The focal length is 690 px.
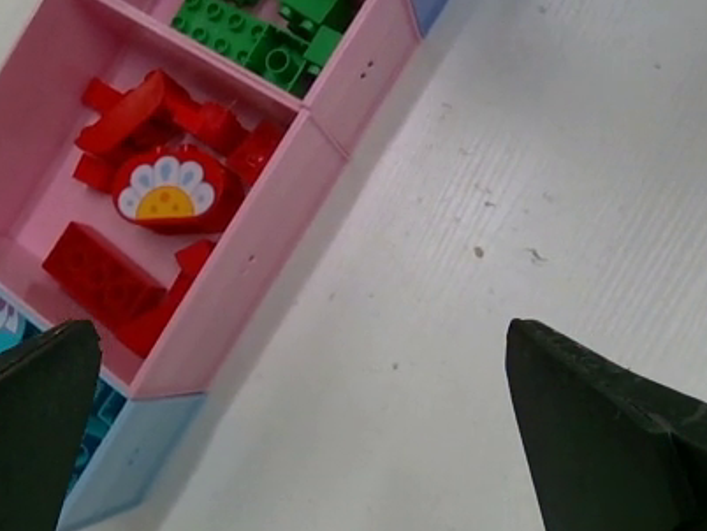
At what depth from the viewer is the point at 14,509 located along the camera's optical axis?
111 millimetres

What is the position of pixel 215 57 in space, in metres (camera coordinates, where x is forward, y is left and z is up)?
(0.314, 0.064, 0.096)

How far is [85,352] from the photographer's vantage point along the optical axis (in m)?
0.144

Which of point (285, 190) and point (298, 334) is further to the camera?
point (298, 334)

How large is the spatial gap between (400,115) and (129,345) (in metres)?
0.184

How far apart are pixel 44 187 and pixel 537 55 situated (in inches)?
11.41

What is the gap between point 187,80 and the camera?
39.0 centimetres

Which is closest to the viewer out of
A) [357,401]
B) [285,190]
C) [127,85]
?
[285,190]

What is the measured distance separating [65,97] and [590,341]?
0.312 metres

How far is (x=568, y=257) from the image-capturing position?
13.16 inches

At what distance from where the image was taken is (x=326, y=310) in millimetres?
359

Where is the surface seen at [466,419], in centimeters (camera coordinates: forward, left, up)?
(33.5, -5.4, -7.4)

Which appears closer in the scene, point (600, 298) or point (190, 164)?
point (600, 298)

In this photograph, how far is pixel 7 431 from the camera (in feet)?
0.354

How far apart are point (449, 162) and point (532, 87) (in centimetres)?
5.6

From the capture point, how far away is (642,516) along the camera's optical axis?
0.290ft

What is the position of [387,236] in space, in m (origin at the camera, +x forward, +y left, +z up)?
(0.357, -0.017, 0.015)

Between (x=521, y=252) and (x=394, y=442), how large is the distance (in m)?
0.112

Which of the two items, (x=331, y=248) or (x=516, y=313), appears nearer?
(x=516, y=313)

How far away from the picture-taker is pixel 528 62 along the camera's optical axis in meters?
0.353

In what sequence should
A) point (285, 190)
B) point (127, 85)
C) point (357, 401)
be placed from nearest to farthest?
point (285, 190) → point (357, 401) → point (127, 85)

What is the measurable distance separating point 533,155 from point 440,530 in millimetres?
188

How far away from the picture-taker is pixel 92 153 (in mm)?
368
